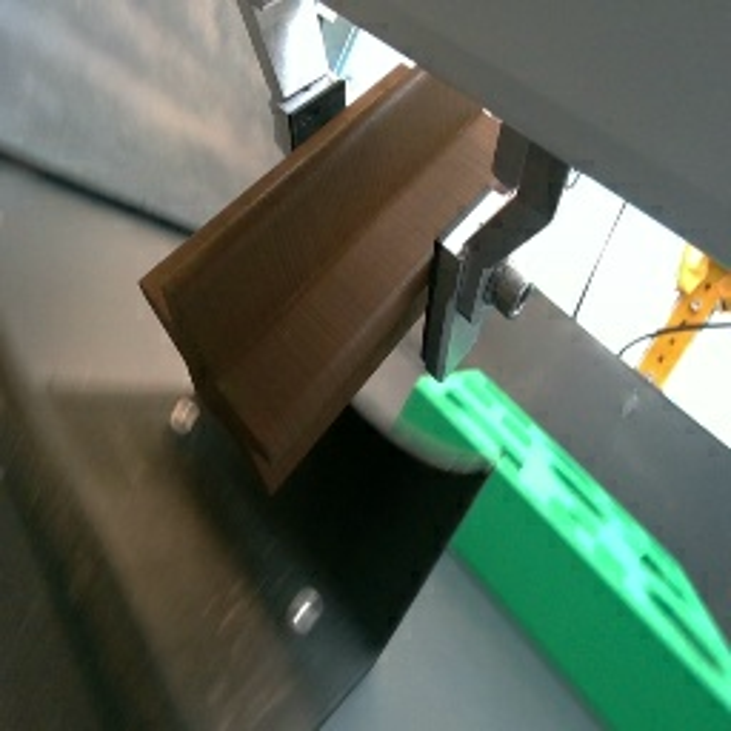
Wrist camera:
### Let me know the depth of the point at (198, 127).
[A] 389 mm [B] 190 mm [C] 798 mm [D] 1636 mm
A

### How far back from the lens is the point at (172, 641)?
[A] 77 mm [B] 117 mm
B

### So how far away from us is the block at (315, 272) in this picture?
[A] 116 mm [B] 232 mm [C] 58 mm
A

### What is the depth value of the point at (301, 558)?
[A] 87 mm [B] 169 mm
B

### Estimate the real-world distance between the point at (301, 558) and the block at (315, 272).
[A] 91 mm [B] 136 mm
A

